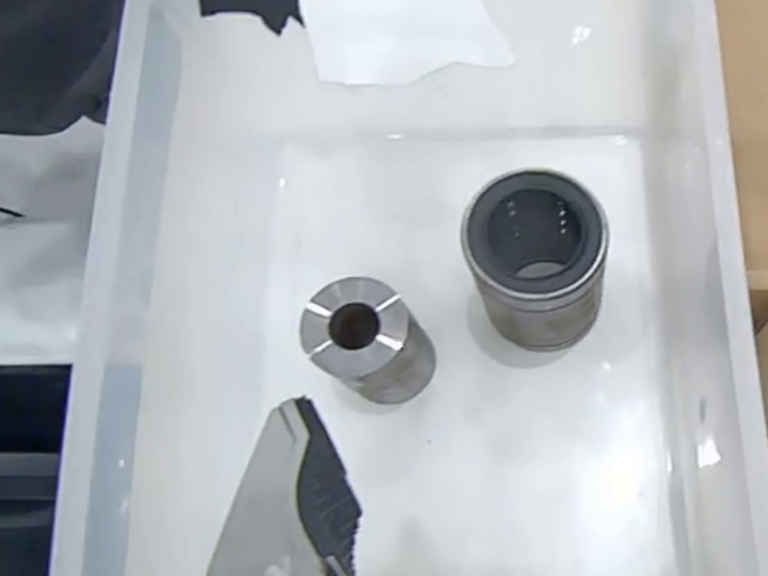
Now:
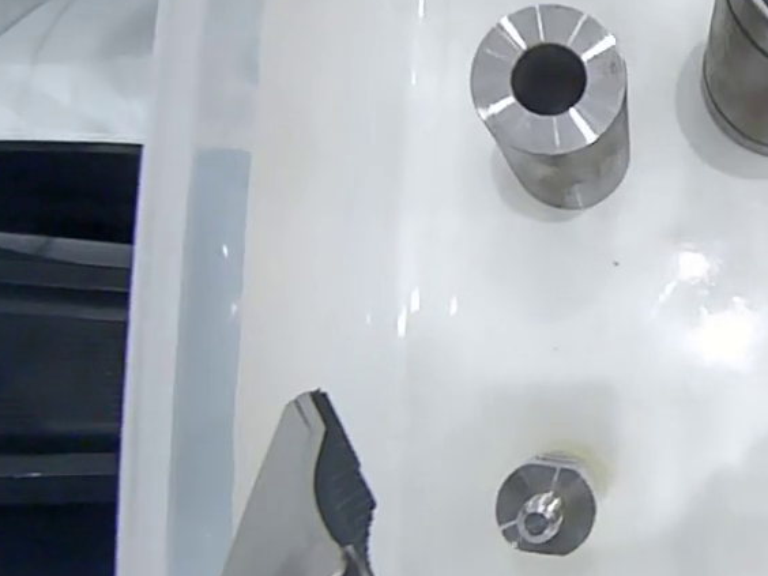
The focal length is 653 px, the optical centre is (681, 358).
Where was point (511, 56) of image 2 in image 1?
[328, 313]
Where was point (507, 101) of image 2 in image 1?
[326, 343]
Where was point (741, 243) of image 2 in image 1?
[523, 415]
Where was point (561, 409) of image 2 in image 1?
[390, 556]
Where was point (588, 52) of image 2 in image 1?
[381, 305]
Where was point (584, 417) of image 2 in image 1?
[411, 560]
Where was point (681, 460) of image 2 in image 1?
out of view
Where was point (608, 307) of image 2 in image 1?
[423, 473]
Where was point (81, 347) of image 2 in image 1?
out of view
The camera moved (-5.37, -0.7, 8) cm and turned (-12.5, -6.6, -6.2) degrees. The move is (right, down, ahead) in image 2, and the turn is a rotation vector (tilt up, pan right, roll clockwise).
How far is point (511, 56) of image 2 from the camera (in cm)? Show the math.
Same point in image 1: (328, 313)
Lens distortion: small
Corrected for the turn = (328, 313) rotated by (12.5, 6.6, 6.2) degrees = (421, 138)
Parallax in x = 421 - 511 = -90 px
Pixels from centre = 421 - 681 = -260 px
Depth = (focal length * move right - pixels from centre * move ahead) / parallax = (653 * (-5.37) - (-260) * 8) / (-90) = (-3506.61 - (-2080)) / (-90) = -1426.61 / (-90) = 15.9 cm
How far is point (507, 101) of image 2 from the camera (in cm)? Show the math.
Same point in image 1: (326, 343)
Lens distortion: small
Corrected for the turn = (326, 343) rotated by (12.5, 6.6, 6.2) degrees = (419, 168)
Parallax in x = 419 - 507 = -88 px
Pixels from centre = 419 - 681 = -262 px
Depth = (focal length * move right - pixels from centre * move ahead) / parallax = (653 * (-5.37) - (-262) * 8) / (-88) = (-3506.61 - (-2096)) / (-88) = -1410.61 / (-88) = 16.0 cm
